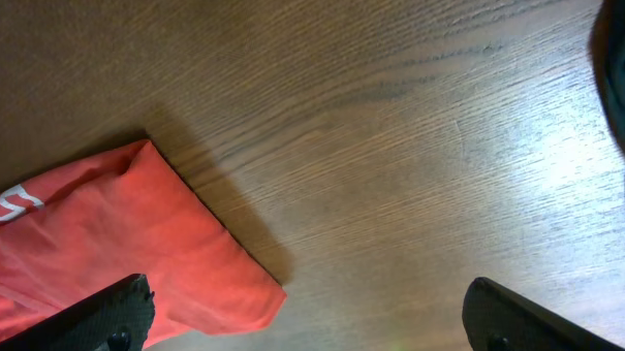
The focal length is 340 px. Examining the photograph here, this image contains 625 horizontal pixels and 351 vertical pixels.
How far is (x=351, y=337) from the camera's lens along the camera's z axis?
32.3 centimetres

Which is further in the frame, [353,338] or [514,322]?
[353,338]

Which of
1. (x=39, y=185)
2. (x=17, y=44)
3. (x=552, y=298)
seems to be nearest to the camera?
(x=17, y=44)

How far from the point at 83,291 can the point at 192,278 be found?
0.12 m

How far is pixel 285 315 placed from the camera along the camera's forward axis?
1.033ft

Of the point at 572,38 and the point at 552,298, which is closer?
the point at 572,38

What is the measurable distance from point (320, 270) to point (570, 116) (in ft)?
0.65

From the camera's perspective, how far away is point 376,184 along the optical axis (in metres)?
0.22

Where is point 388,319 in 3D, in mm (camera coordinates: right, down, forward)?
(68, 129, 302)

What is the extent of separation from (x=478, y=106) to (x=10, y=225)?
354 mm

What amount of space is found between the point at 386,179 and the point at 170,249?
0.16 meters

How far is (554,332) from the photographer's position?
0.06m

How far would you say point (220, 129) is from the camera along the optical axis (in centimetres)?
21.4

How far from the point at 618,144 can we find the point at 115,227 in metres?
0.33

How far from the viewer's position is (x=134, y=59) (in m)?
0.19

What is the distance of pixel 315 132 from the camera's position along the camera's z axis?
0.681 feet

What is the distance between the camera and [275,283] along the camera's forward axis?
0.28 m

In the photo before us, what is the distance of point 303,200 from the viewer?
0.781 ft

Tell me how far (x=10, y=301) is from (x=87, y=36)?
0.971 ft

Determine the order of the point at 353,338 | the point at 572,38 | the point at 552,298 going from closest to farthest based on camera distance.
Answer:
the point at 572,38, the point at 552,298, the point at 353,338

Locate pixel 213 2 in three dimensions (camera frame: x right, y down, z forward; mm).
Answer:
(-52, -91, 172)

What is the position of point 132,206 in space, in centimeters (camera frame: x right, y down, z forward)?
(-12.2, 2.1, 22.5)

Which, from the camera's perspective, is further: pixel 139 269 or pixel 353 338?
pixel 353 338
